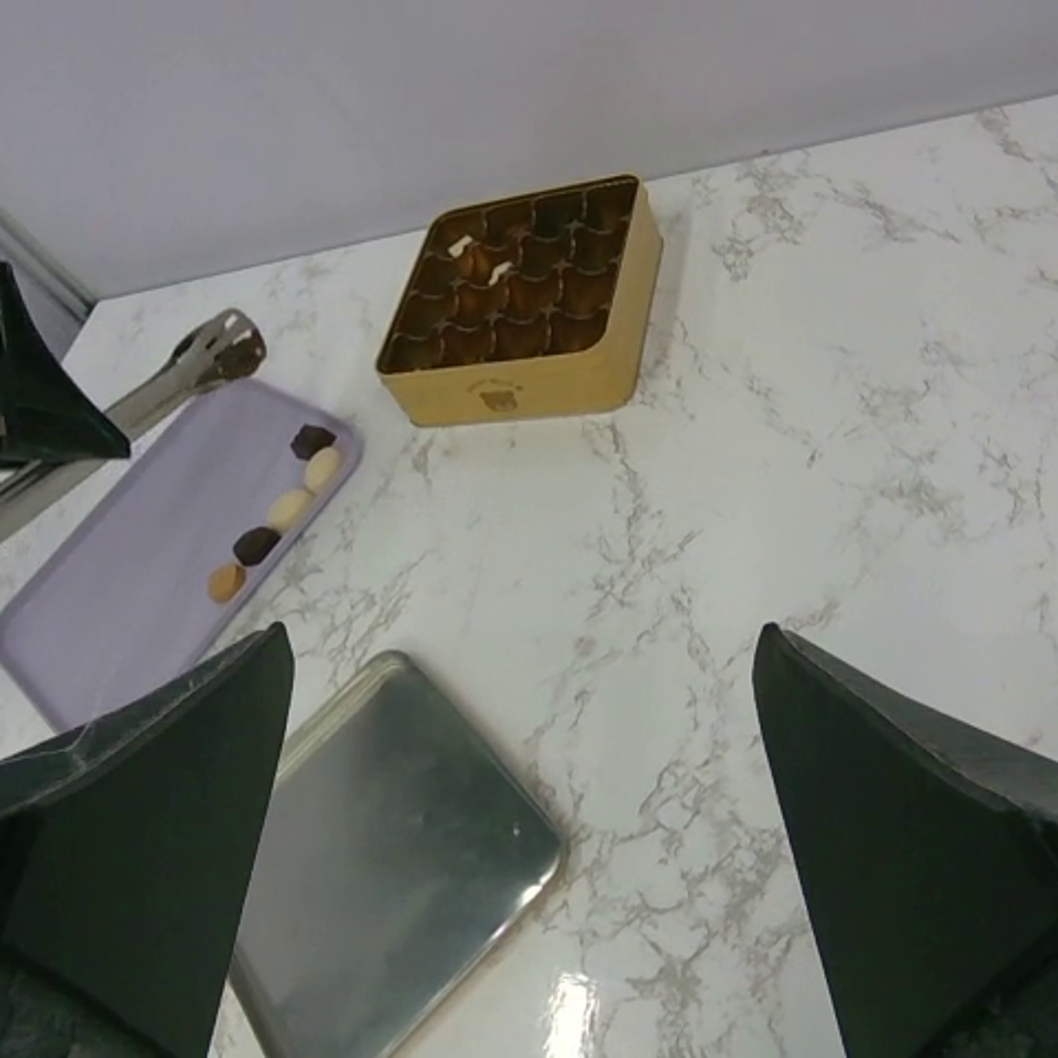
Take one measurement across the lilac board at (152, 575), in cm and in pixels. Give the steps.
Real span: about 31.1 cm
Edges: (35, 706), (307, 405)
Span in pixels = sqrt((307 - 35)^2 + (706 - 405)^2) = 406 px
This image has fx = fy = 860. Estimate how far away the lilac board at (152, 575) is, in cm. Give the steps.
Distance = focal length * real span / span in pixels = 860 * 31.1 / 406 = 65.9 cm
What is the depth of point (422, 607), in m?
0.56
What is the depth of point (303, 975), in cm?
45.3
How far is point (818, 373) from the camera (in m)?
0.54
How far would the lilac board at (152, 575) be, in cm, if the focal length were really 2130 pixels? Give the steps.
Distance = focal length * real span / span in pixels = 2130 * 31.1 / 406 = 163.2 cm
